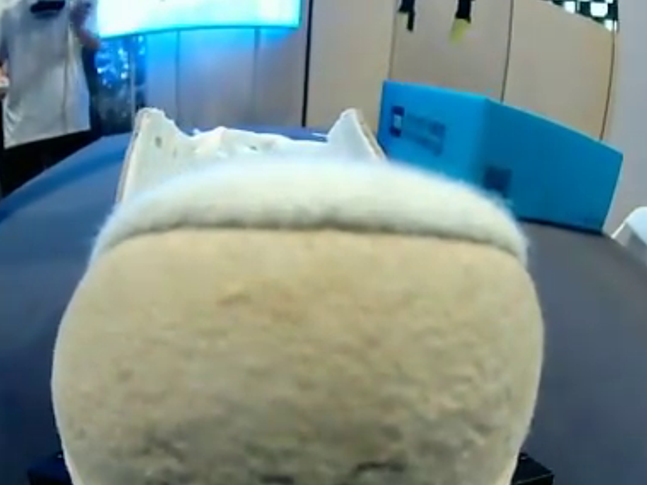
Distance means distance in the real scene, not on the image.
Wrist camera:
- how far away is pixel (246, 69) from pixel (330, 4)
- It's about 2 feet.
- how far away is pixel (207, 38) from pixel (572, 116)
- It's about 8 feet.
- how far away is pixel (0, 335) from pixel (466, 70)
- It's about 9 feet.
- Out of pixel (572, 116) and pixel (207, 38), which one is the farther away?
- Pixel (572, 116) is farther.
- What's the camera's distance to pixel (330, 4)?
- Somewhere near 6 feet.
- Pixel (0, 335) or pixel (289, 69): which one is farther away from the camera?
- Pixel (289, 69) is more distant.
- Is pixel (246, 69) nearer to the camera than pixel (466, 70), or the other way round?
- Pixel (246, 69).
